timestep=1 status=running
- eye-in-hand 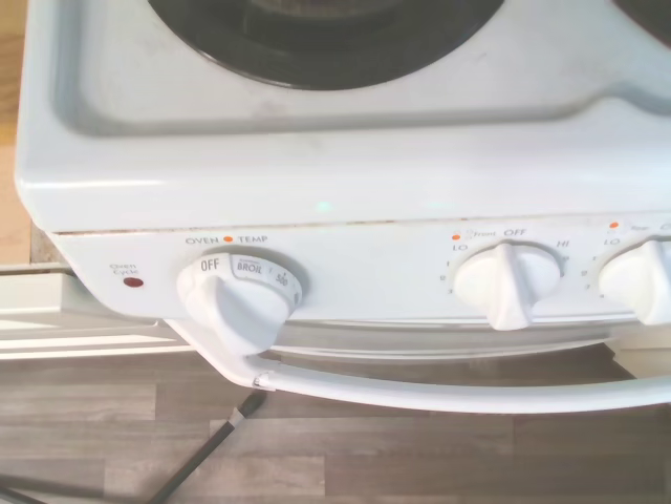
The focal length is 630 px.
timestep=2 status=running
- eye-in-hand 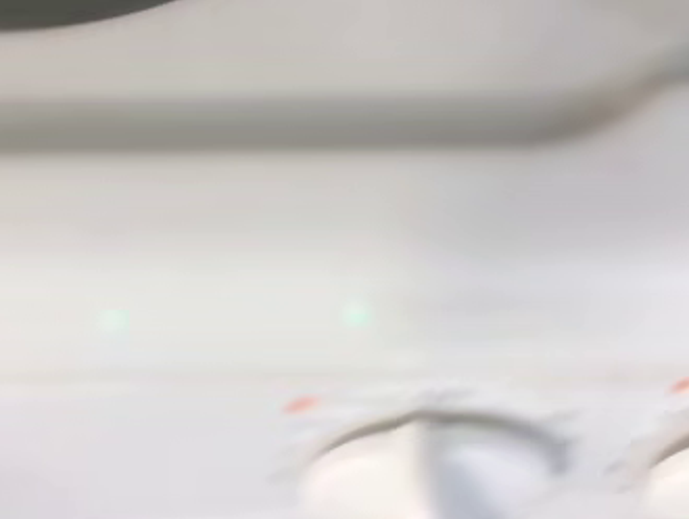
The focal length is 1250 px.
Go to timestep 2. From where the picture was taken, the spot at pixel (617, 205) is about 0.203 metres away.
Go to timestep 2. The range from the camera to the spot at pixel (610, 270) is 0.205 metres.
